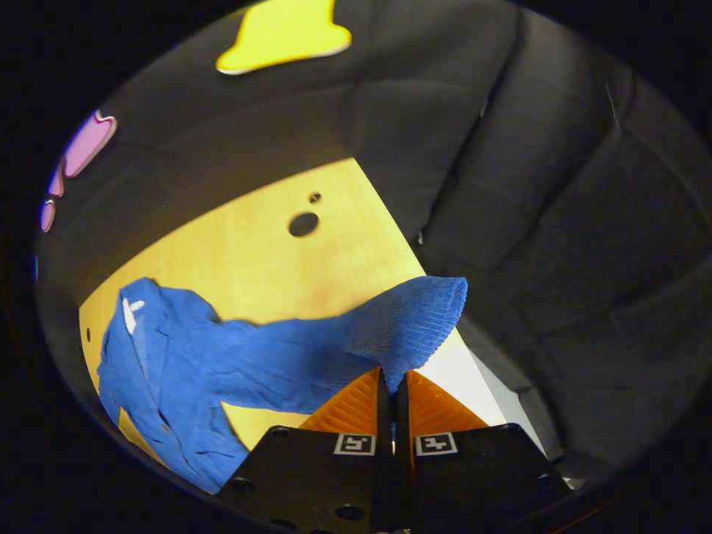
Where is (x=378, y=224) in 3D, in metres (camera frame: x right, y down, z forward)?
(0.034, -0.075, 0.361)

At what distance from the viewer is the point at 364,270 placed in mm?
326

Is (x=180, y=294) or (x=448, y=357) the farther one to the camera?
(x=180, y=294)

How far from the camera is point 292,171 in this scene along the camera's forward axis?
42.6 cm

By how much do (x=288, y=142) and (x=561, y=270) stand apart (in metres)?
0.72

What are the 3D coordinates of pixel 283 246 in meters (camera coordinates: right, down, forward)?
(-0.115, -0.037, 0.365)

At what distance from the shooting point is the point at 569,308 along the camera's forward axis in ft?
1.54

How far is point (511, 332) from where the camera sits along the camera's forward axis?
27.20 inches

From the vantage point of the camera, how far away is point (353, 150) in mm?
416

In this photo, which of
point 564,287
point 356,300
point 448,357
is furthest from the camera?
point 564,287

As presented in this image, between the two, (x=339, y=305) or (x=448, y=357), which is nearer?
(x=448, y=357)

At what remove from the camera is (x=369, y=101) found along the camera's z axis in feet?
0.99

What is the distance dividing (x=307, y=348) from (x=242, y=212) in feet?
1.05

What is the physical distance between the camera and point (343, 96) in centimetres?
27.8

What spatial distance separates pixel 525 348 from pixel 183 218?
1104 mm

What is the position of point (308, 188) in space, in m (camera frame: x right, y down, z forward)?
(-0.091, -0.169, 0.423)

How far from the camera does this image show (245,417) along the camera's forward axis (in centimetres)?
23.9

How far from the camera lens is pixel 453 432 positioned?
5.8 cm

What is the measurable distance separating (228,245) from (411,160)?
0.44 m

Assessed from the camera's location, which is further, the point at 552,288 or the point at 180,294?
the point at 552,288

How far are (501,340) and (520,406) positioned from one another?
1.221 feet

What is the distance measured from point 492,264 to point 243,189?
73.2 cm

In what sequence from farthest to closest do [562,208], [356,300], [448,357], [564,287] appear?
[564,287]
[562,208]
[356,300]
[448,357]
